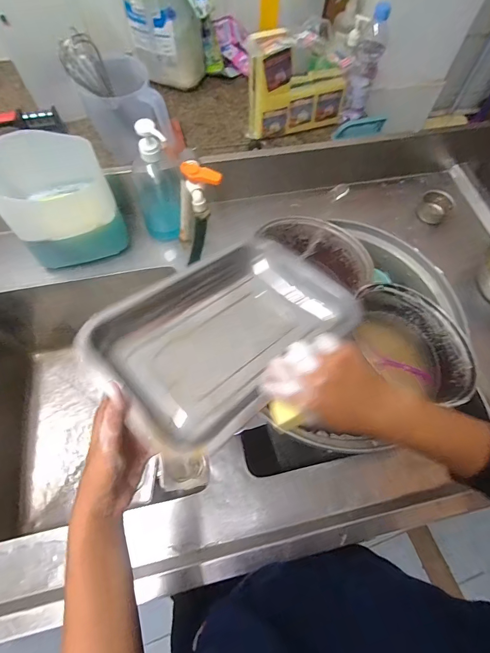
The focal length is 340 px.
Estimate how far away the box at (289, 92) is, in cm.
82.2
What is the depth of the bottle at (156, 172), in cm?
66.5
